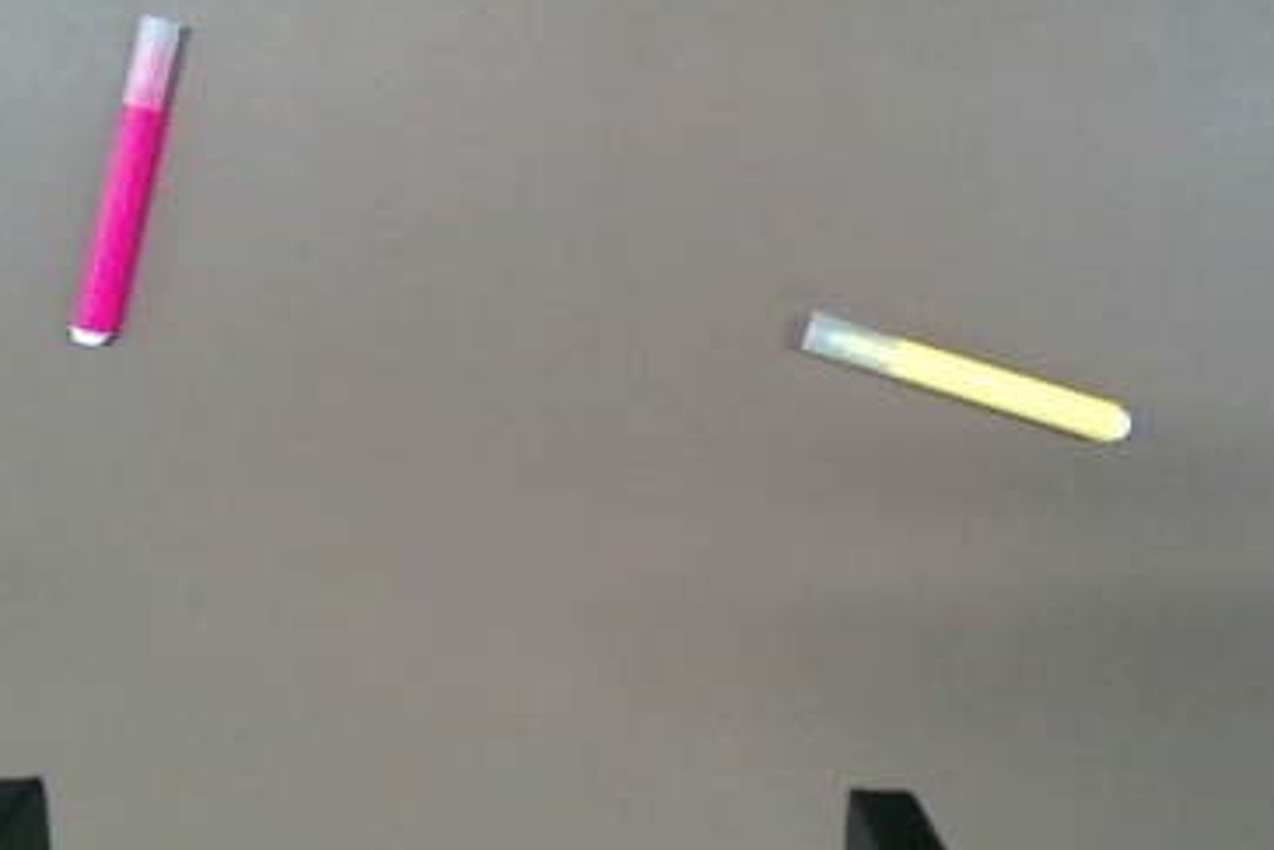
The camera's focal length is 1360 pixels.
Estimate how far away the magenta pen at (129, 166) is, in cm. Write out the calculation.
Physical size ≈ 13.2 cm
Endpoints: (89, 343), (163, 23)
Size in pixels = √((163 - 89)² + (343 - 23)²) = 328 px
Depth = focal length × physical size / size in pixels = 1360 × 13.2 / 328 = 54.7 cm
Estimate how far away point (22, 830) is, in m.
0.143
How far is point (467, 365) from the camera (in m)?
0.551
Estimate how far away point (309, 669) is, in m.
0.572
